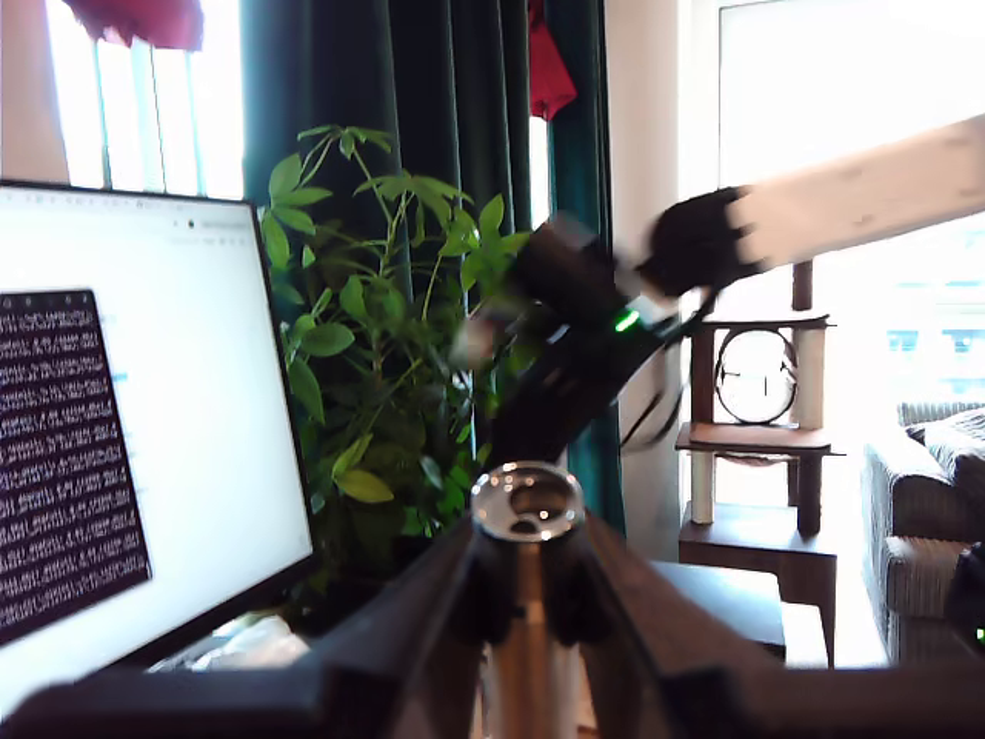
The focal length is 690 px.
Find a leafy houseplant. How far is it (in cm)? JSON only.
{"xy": [394, 454], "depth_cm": 74.6}
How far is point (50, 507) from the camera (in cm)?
42.8
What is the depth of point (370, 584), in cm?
77.8
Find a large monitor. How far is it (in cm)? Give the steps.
Pixel: (156, 508)
Edges: (156, 196), (156, 656)
Apparent size = 656 - 196 = 460 px
Actual size: about 32.8 cm
Distance = focal length * actual size / apparent size = 690 * 32.8 / 460 = 49.2 cm
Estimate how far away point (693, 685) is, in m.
0.065
